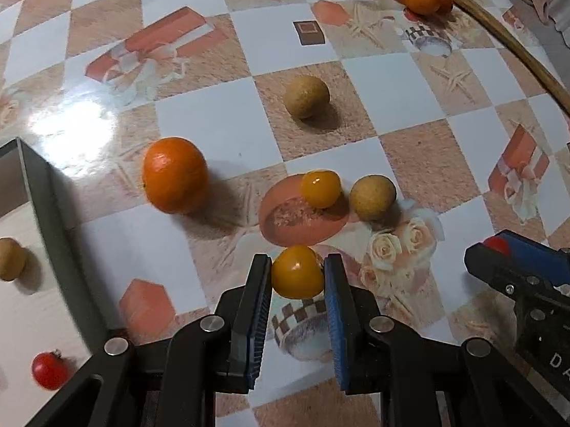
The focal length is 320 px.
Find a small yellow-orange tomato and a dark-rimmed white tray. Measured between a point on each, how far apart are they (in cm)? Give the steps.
Small yellow-orange tomato: pixel (298, 271), depth: about 11.5 cm
Dark-rimmed white tray: pixel (54, 222), depth: about 13.7 cm
Offset in the image plane: about 13.6 cm
Depth offset = 13.7 - 11.5 = 2.2 cm
Straight-line distance = sqrt(offset in the image plane^2 + depth offset^2) = sqrt(13.6^2 + 2.2^2) = 13.8 cm
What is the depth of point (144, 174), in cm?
13.9
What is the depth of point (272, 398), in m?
0.145
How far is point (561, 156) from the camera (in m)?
0.245
